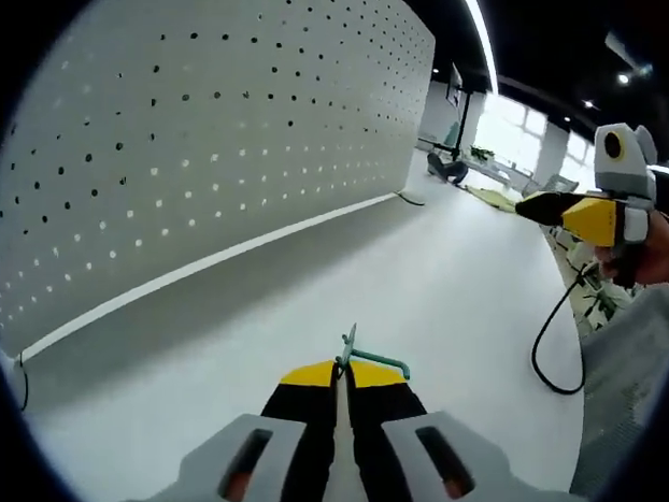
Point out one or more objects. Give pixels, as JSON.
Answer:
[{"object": "small green metal hook", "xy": [376, 359]}]

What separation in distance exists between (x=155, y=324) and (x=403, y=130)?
43.8 cm

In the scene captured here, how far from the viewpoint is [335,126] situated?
0.235 metres

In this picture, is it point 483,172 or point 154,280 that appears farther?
point 483,172

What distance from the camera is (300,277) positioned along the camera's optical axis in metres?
0.206

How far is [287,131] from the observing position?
0.194 metres

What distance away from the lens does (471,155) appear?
121.09 inches

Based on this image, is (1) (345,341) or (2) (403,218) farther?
(2) (403,218)

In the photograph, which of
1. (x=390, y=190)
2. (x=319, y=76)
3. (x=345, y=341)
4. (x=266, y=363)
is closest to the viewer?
(x=266, y=363)

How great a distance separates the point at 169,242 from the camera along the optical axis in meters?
0.155

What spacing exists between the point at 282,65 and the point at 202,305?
21.6 centimetres

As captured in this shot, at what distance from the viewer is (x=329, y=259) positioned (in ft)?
0.772

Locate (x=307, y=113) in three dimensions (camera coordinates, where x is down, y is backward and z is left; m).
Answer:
(-0.138, -0.198, 0.028)

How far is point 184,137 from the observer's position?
125 mm

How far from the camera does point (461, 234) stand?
35.0 cm

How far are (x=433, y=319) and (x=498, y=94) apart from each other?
6.173 meters

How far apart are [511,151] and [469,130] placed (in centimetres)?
113.5

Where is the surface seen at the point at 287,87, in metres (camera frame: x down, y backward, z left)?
(-0.149, -0.165, 0.043)
